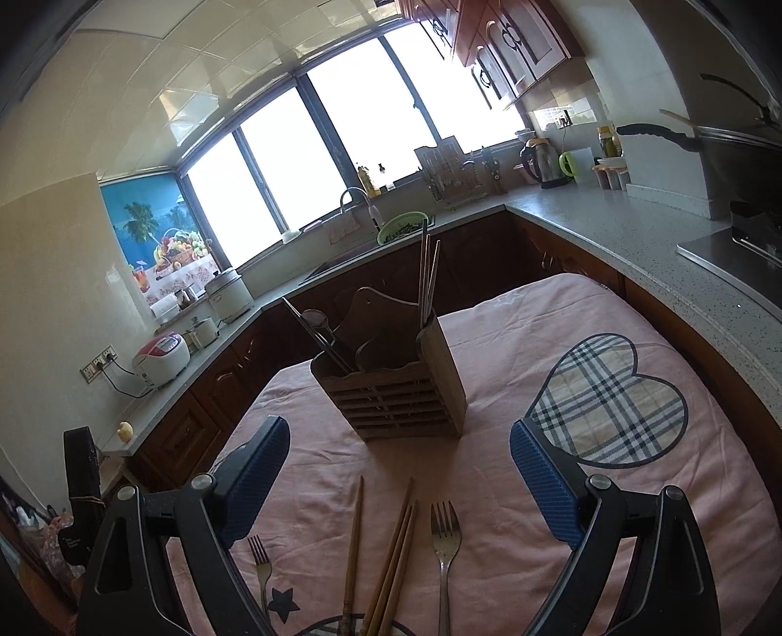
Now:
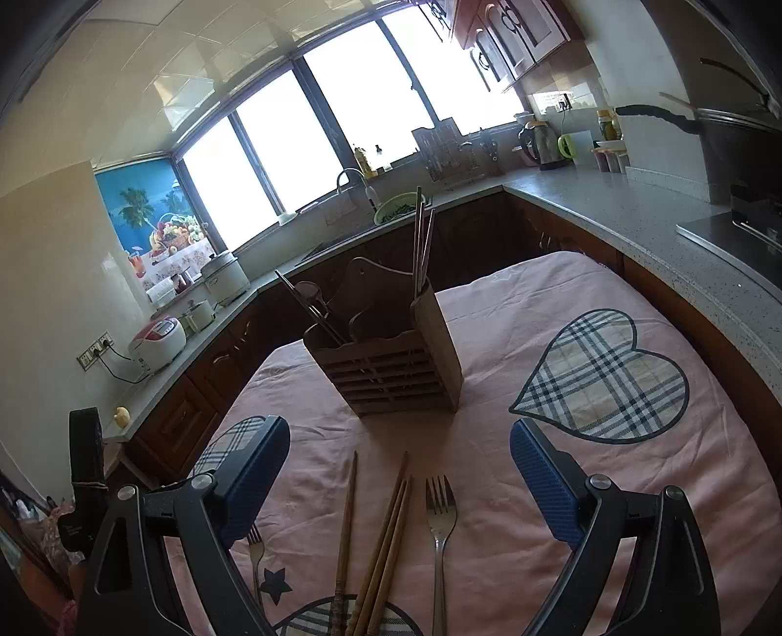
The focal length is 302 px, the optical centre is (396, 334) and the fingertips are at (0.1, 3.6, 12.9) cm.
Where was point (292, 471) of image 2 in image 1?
[299, 494]
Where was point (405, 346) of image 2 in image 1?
[411, 376]
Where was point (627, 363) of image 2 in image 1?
[628, 388]
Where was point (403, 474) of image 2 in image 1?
[409, 500]
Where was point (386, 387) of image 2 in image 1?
[392, 414]
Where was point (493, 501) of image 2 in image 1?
[496, 525]
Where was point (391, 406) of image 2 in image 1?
[397, 432]
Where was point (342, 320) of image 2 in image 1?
[349, 348]
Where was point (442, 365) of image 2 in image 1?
[447, 393]
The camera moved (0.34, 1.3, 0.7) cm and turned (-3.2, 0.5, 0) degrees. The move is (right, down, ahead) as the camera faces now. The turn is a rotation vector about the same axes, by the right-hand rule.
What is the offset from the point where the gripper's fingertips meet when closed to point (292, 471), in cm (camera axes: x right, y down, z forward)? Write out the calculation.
Same point in image 1: (299, 494)
Lens distortion: too large to triangulate
Depth ~ 32.4 cm
Right of the camera ~ -12.7 cm
Down from the camera ~ 16.6 cm
From the fingertips = (right, down, depth) - fingertips = (-12.7, 16.6, 32.4) - (0.1, 3.6, 12.9) = (-12.8, 13.0, 19.5) cm
Would closing now pinch that exact spot? no
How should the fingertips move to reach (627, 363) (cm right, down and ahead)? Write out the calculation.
Same point in image 1: (628, 388)
Lens distortion: too large to triangulate
Depth ~ 23.3 cm
Right of the camera ~ 22.8 cm
Down from the camera ~ 2.8 cm
From the fingertips = (right, down, depth) - fingertips = (22.8, 2.8, 23.3) - (0.1, 3.6, 12.9) = (22.7, -0.8, 10.4) cm
Would closing now pinch that exact spot? no
